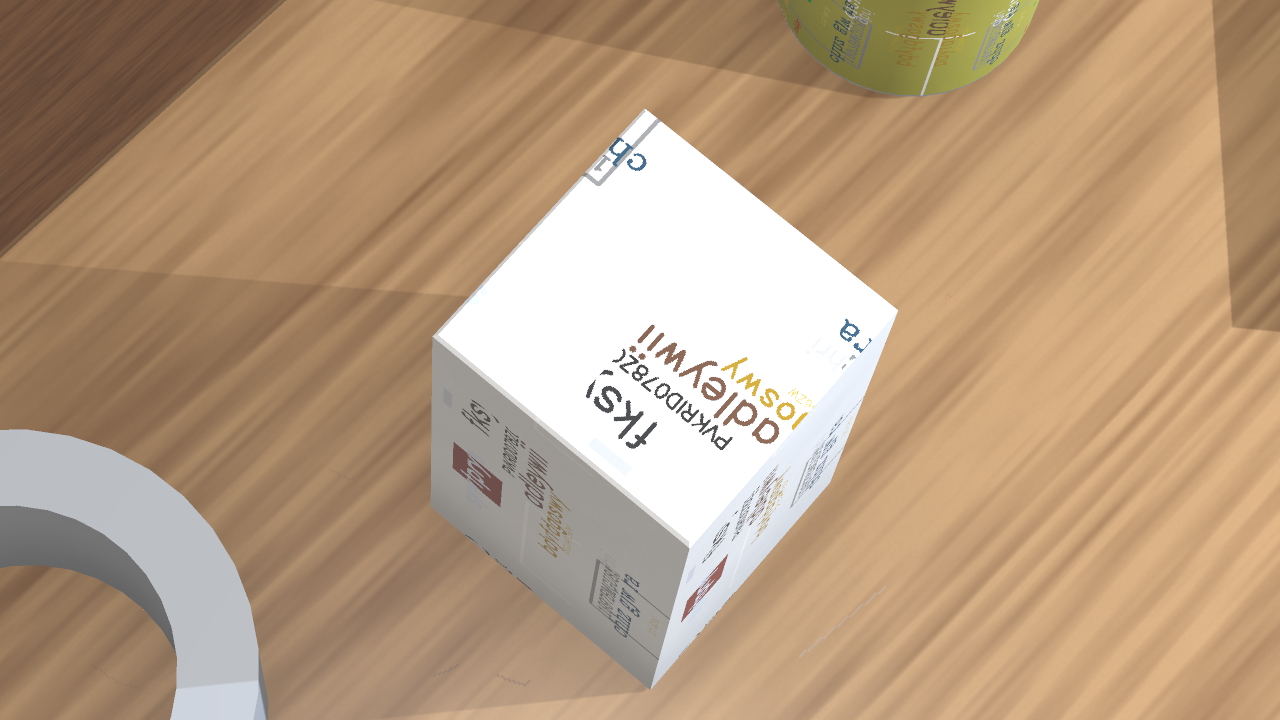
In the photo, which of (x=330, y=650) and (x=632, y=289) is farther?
(x=330, y=650)

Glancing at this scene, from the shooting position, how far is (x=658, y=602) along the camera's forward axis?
27.63 inches

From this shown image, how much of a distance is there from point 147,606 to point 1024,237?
0.229 meters

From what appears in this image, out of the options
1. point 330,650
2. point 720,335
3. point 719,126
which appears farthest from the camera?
point 719,126

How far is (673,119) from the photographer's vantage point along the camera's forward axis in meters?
0.815

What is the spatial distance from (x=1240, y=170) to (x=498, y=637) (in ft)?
0.715

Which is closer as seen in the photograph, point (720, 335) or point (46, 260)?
point (720, 335)

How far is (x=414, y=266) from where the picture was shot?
31.41 inches

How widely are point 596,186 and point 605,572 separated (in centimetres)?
8.8

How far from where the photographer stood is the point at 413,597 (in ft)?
2.529

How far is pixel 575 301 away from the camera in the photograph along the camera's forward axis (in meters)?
0.669

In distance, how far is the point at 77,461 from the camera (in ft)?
2.384

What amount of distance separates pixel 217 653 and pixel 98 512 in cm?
4.1

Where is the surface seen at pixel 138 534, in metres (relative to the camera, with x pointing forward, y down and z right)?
(0.722, 0.038, -0.109)

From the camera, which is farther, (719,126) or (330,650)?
(719,126)

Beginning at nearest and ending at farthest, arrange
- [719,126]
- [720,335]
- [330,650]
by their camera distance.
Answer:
1. [720,335]
2. [330,650]
3. [719,126]

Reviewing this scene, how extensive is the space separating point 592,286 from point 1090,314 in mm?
179

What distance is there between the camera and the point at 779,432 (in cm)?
66.3

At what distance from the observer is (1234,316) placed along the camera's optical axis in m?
0.807

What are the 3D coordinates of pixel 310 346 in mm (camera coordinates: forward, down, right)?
(789, -3, -78)

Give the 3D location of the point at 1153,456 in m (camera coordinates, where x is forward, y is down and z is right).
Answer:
(0.794, 0.023, 0.123)

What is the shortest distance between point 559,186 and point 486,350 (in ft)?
0.487

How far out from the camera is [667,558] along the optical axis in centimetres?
67.1
